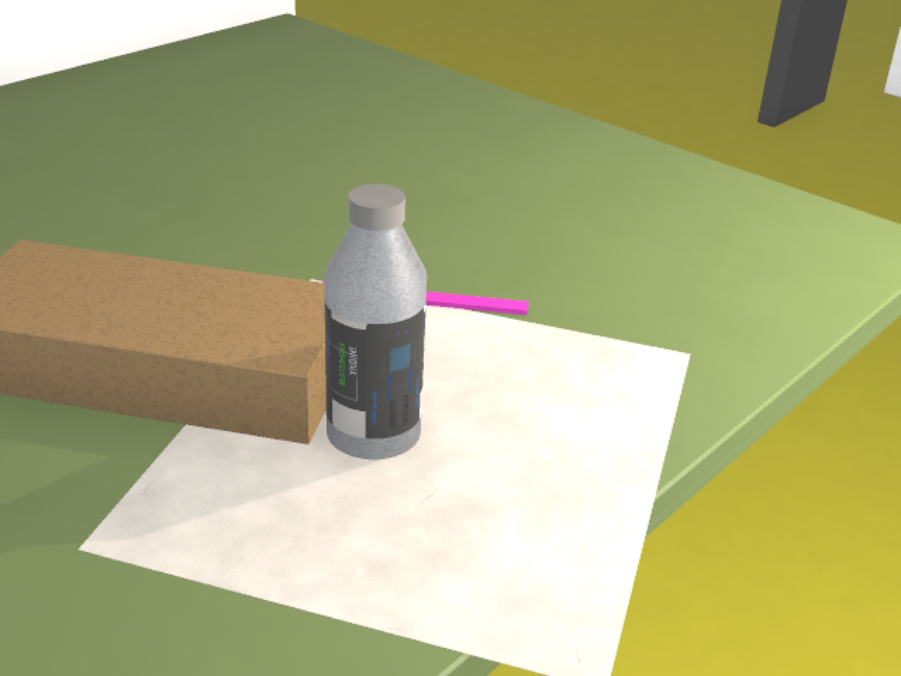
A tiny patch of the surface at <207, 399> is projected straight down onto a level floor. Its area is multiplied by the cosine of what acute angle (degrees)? roughly 90 deg
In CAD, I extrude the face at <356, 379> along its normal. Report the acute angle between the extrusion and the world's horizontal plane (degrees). roughly 0 deg
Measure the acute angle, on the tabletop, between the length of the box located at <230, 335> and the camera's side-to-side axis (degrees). roughly 11 deg
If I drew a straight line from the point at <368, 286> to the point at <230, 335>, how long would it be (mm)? roughly 116 mm
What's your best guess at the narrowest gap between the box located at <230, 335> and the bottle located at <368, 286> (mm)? roughly 5 mm
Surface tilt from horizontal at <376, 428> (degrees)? roughly 90 deg
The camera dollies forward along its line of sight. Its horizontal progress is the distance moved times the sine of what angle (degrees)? roughly 58 deg
